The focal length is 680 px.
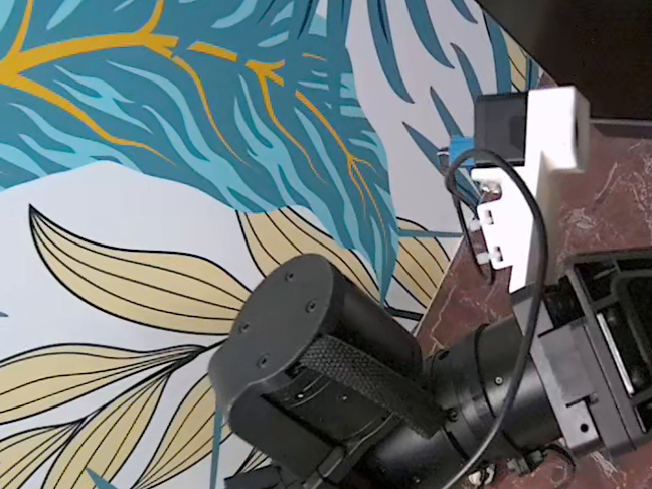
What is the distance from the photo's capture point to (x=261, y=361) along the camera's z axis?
26.9 centimetres

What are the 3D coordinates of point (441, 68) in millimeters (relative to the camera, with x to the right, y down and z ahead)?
(127, -170, 726)

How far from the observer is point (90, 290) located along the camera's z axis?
618 millimetres

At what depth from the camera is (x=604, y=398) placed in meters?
0.209

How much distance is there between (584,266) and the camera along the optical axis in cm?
22.0

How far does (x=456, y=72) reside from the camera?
735 mm

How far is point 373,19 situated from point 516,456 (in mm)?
498

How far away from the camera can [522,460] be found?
0.279 m

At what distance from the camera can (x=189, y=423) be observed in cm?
67.5

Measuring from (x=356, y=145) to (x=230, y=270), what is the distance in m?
0.167

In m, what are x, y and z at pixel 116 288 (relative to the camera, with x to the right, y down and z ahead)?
(-0.165, 0.038, 0.626)

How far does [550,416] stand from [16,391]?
482 millimetres

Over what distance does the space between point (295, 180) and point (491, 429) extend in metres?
0.437

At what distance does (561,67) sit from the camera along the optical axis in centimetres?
32.8

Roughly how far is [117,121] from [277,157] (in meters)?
0.133

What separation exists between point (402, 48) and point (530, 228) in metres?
0.459

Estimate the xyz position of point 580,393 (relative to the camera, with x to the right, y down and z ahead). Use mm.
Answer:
(90, 49, 223)

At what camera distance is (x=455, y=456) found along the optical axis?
0.940 ft
